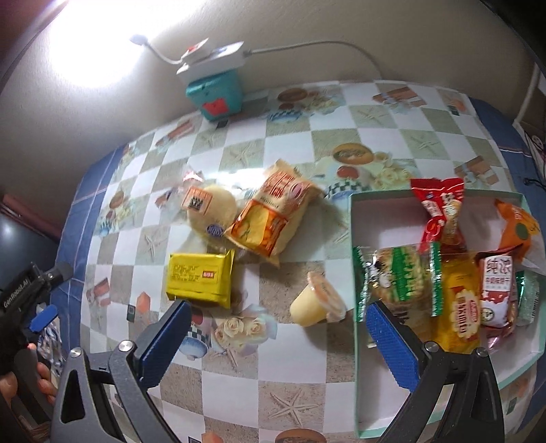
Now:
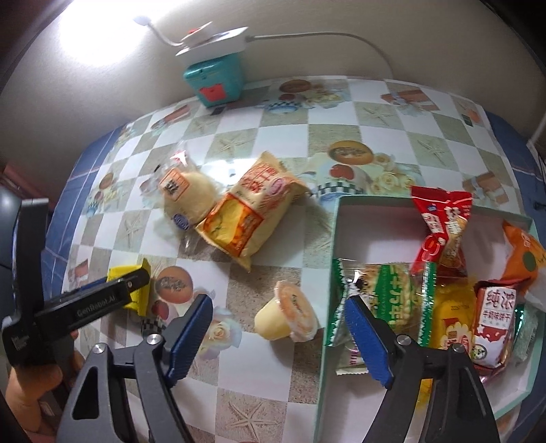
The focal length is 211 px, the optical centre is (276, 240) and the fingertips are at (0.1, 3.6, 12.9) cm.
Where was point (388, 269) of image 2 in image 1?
[399, 250]
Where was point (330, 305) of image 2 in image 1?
[355, 287]
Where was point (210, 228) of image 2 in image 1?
[238, 233]
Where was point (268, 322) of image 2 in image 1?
[304, 309]
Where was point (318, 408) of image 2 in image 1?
[356, 386]
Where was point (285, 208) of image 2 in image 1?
[304, 209]
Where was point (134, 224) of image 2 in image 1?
[154, 238]
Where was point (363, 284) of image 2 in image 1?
[381, 265]
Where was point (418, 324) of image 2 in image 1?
[431, 294]
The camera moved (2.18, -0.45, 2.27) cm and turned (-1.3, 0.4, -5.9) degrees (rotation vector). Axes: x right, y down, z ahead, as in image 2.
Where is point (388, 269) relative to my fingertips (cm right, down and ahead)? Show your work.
Same point in image 1: (399, 250)
Lens distortion: large, but it mostly cancels out here
With the camera's turn undone = (399, 250) rotated by (1.3, -0.4, 5.9) degrees = (395, 258)
Shift in y = 258 - 269 = -11 px
Pixels from centre = 258 - 240 = 18 px
Depth = (focal length * move down - pixels from centre * move ahead) / shift = (211 * (-0.45) - 18 * 2.27) / (-11) = (-94.95 - 40.86) / (-11) = -135.81 / (-11) = 12.3 cm
Right of the camera: about 7.2 cm
Down from the camera: about 1.9 cm
From the fingertips = (right, down, depth) - fingertips = (7.2, 1.9, 12.3) - (0.1, 3.6, 12.9) = (7.1, -1.7, -0.6) cm
Is that point where the fingertips would close? no
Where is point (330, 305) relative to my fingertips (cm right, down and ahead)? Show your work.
Same point in image 1: (355, 287)
Lens distortion: too large to triangulate
Estimated depth: about 13.9 cm
Right of the camera: about 3.8 cm
Down from the camera: about 4.6 cm
From the fingertips = (right, down, depth) - fingertips = (3.8, 4.6, 13.9) - (0.1, 3.6, 12.9) = (3.7, 1.0, 1.0) cm
Is that point where the fingertips would close? maybe
